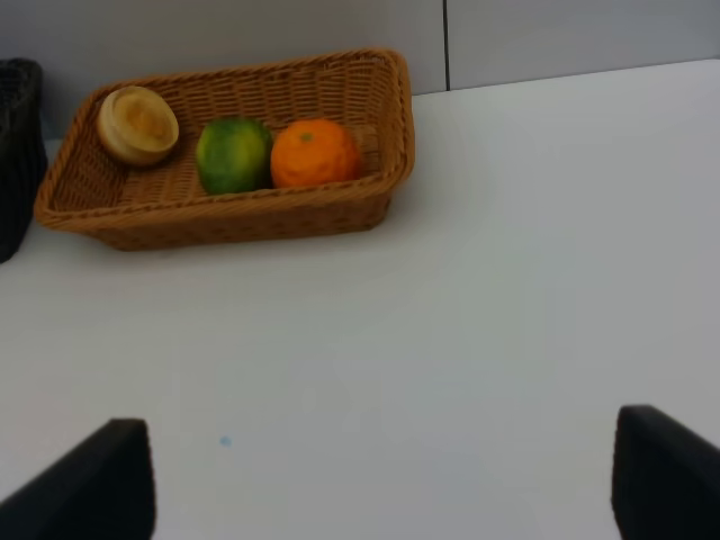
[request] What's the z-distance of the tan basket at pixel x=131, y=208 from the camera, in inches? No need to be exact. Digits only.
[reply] 20
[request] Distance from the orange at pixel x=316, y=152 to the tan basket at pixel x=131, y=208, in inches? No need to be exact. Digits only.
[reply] 6
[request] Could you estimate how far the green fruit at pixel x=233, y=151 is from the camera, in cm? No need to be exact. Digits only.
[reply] 54
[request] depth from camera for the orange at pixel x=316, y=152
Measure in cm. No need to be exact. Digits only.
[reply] 52
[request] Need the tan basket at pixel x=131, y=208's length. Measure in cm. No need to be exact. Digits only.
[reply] 30
